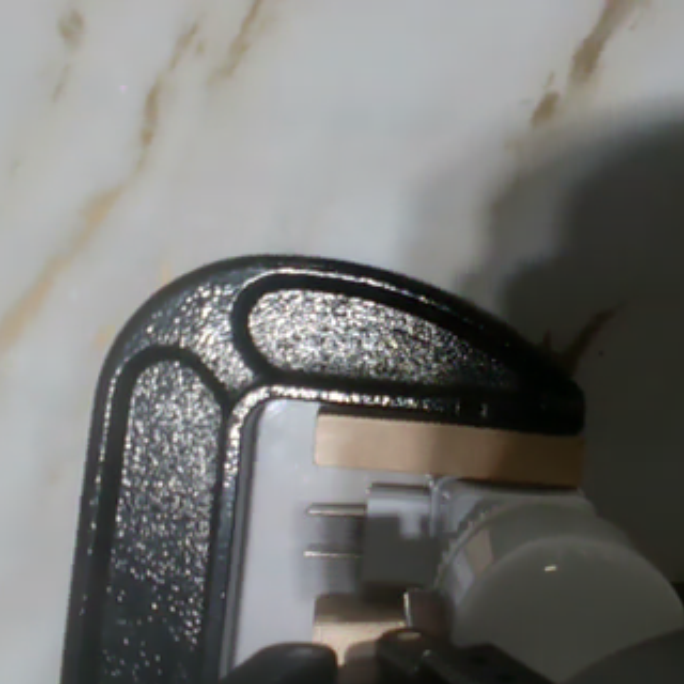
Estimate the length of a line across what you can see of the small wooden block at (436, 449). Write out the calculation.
Real span ≈ 7.6 cm
Endpoints: (315, 438), (583, 464)
Span in pixels = √((583 - 315)² + (464 - 438)²) = 269 px
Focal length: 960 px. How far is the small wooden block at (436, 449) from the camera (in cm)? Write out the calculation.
Depth = focal length × real span / span in pixels = 960 × 7.6 / 269 = 27.1 cm
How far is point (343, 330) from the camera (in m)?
0.277
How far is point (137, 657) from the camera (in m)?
0.280
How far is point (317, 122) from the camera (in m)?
0.289
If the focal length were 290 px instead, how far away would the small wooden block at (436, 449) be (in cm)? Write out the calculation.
Depth = focal length × real span / span in pixels = 290 × 7.6 / 269 = 8.2 cm
